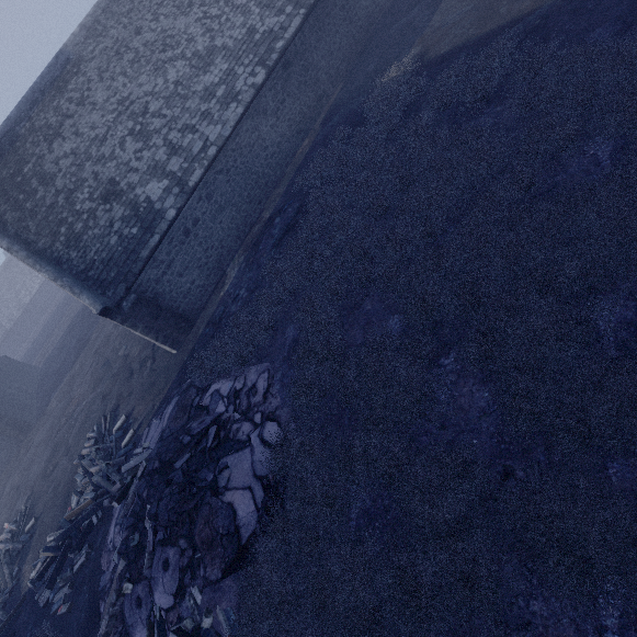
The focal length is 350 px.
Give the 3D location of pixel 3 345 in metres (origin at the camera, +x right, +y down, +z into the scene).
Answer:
(-54.04, 4.77, 58.50)

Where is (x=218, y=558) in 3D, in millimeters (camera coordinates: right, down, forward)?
(-2059, 4954, 7061)

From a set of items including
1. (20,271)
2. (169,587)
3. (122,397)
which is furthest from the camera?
(20,271)

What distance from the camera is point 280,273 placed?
10931mm

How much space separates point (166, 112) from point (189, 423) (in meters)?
12.5

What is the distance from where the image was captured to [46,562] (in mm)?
11444

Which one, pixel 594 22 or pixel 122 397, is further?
pixel 122 397

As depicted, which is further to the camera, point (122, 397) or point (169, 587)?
point (122, 397)

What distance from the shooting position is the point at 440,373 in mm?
6201

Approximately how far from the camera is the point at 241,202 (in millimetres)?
14994

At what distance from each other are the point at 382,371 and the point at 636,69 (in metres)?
6.99

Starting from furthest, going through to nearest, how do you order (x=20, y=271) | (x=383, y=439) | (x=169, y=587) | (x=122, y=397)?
1. (x=20, y=271)
2. (x=122, y=397)
3. (x=169, y=587)
4. (x=383, y=439)

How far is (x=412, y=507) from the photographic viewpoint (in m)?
5.01

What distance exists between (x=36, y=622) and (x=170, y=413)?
8.19 meters

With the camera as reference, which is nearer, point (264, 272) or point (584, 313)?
point (584, 313)

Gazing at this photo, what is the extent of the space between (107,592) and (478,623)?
9915mm

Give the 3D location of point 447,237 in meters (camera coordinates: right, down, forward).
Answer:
(2.61, -1.63, 7.22)

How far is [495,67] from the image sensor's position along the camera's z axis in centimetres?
891

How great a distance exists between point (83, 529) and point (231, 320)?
9.06m

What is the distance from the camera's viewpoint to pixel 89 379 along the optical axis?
21.0 metres

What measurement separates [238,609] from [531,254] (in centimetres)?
818

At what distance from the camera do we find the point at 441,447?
5342 mm

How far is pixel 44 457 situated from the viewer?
19.4m
